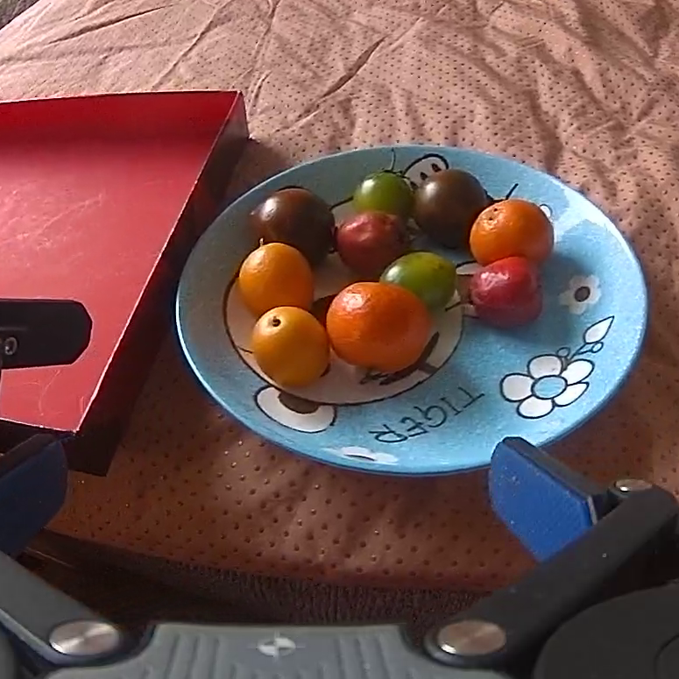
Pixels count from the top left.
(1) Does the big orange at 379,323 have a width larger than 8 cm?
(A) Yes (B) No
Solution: B
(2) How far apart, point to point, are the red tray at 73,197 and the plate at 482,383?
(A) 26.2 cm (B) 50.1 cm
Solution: A
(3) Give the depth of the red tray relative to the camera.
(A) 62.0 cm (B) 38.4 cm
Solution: B
